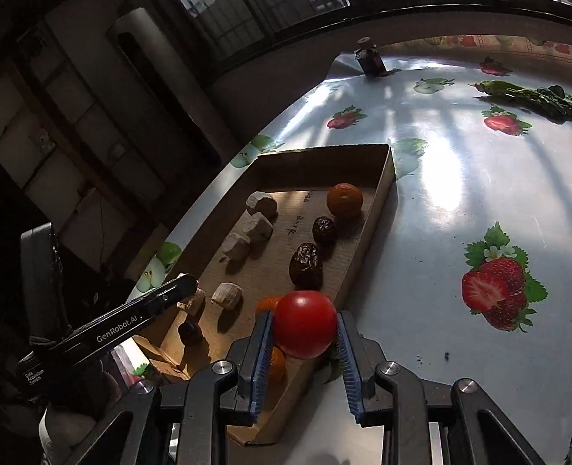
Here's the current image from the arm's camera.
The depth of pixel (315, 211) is 28.7 centimetres.
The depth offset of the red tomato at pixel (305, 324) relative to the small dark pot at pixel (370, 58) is -39.3 centimetres.
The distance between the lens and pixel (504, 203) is 17.9 centimetres.
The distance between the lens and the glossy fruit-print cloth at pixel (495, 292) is 14.3 centimetres.
